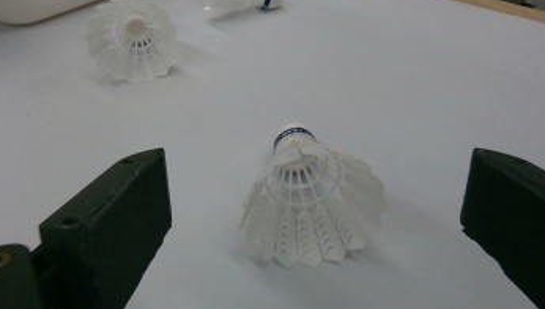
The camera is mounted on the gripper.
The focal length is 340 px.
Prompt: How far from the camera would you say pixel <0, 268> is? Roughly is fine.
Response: ~6 cm

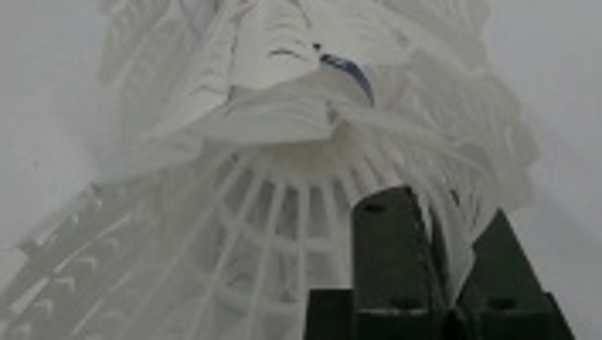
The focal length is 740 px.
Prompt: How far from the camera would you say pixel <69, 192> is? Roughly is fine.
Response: ~14 cm

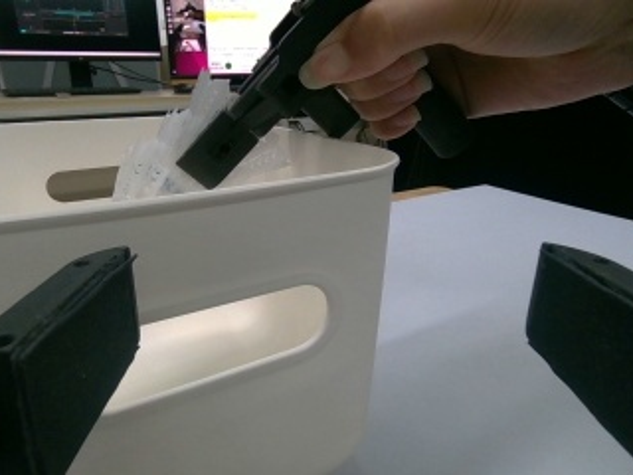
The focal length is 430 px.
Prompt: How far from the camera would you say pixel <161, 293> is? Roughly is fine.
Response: ~12 cm

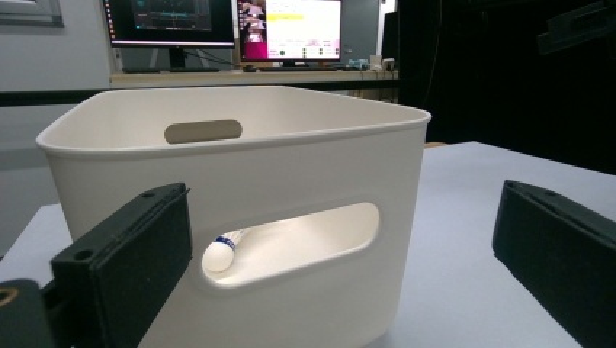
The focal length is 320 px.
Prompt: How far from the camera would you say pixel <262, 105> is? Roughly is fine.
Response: ~37 cm

